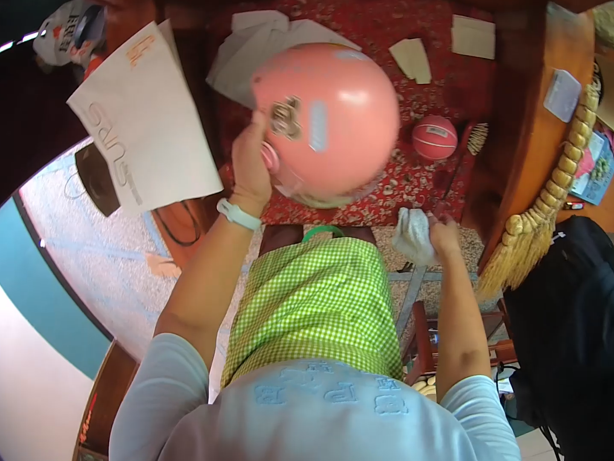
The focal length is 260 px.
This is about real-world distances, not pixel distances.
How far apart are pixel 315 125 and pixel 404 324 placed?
175.9cm

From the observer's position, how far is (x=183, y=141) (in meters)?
0.365

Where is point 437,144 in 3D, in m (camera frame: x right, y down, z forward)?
(0.230, -0.155, 0.411)

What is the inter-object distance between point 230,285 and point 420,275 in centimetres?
124.7

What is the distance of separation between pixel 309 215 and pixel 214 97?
1.183 ft

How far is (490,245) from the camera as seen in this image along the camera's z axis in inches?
16.02

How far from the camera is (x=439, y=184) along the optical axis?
54.0 centimetres

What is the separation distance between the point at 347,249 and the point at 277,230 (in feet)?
0.824

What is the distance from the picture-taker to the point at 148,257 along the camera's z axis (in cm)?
161.4

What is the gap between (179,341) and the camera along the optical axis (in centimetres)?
25.3

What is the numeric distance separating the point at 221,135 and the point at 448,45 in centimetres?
50.8

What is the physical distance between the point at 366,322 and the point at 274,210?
343mm

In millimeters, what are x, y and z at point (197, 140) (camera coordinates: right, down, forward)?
(-169, -136, 360)

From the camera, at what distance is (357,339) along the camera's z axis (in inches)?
17.91

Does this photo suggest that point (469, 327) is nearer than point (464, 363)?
No

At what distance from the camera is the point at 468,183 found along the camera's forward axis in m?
0.521

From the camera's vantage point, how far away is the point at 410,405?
0.702 ft

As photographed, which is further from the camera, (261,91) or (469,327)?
(469,327)

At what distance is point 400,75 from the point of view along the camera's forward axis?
16.34 inches

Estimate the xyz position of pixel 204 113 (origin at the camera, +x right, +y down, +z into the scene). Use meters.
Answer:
(-0.232, -0.257, 0.510)
